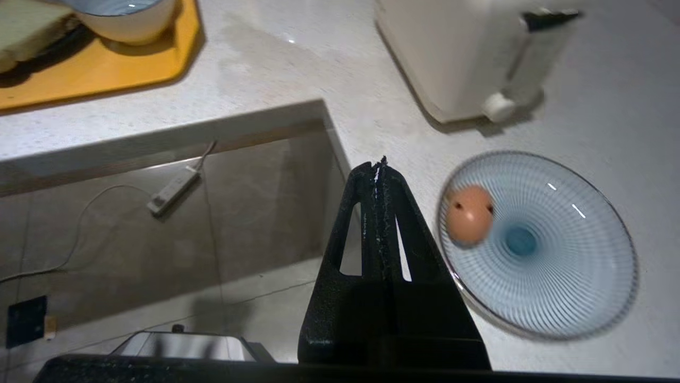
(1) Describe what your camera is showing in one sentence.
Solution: My black gripper is above a pale countertop with a brown egg on a ribbed clear-blue plate, a cream toaster, and an orange tray holding bread and a bowl, while a tiled floor with a white power strip is visible below.
(2) which is deeper the toaster at <462, 58> or the point at <129, 18>
Solution: The point at <129, 18>
(3) Work out which of the point at <48, 267> and the point at <506, 357> is closer to the camera.
Solution: The point at <506, 357>
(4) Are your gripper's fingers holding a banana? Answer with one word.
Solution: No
